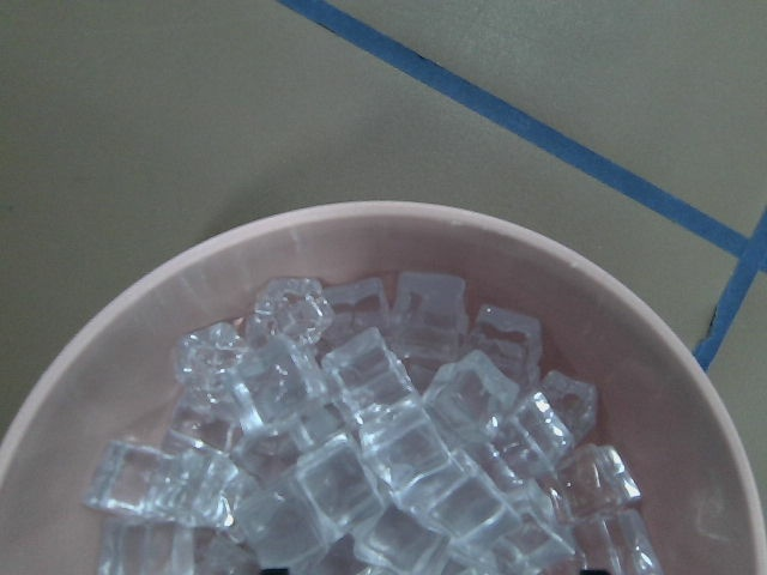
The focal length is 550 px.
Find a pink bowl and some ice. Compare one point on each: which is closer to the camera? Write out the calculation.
Pink bowl: at (110, 388), depth ≈ 15.6 cm
Ice: at (571, 398), depth ≈ 19.0 cm
Compare the depths: 15.6 < 19.0
Answer: pink bowl
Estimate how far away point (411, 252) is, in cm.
16.8
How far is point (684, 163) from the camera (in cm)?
24.6
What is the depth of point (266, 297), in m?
0.183
